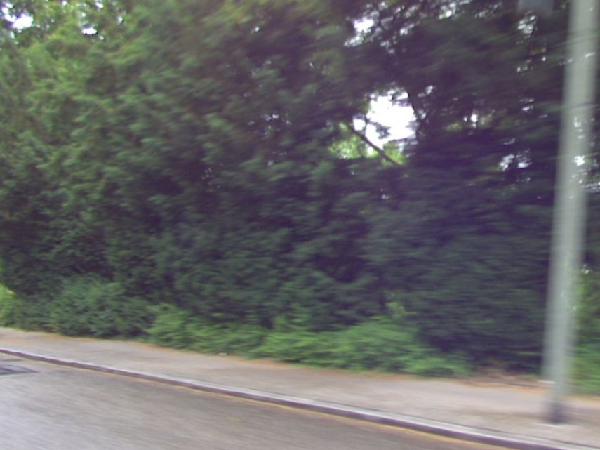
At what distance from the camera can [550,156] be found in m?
8.56

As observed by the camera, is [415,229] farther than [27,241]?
No

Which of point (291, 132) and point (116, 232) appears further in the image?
point (116, 232)

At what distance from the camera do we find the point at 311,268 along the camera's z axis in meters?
13.1

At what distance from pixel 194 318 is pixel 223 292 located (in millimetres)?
1876

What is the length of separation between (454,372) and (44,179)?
14365 mm

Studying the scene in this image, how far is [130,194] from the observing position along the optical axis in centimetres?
1518

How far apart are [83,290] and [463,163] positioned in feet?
42.6

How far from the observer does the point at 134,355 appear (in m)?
14.9

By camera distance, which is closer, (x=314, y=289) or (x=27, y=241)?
(x=314, y=289)

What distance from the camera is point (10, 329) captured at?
23.2 meters

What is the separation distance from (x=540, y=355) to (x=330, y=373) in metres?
3.34

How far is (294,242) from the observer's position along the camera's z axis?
1220 centimetres

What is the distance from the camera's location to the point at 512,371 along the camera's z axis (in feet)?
30.1

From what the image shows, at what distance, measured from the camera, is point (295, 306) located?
12.4 meters

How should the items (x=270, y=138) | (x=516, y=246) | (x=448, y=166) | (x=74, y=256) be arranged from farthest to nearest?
(x=74, y=256) → (x=270, y=138) → (x=448, y=166) → (x=516, y=246)

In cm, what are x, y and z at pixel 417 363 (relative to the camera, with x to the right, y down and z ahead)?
(170, 194, 990)

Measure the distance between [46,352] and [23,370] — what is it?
2.67 metres

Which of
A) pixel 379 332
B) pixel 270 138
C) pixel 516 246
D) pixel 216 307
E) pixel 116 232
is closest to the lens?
pixel 516 246

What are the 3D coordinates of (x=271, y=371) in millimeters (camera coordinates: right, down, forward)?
(-452, 2331, 11670)

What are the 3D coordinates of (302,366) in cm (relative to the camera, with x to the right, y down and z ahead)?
(5, 232, 1188)

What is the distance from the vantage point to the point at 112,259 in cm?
1759

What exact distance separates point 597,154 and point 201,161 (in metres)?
7.78
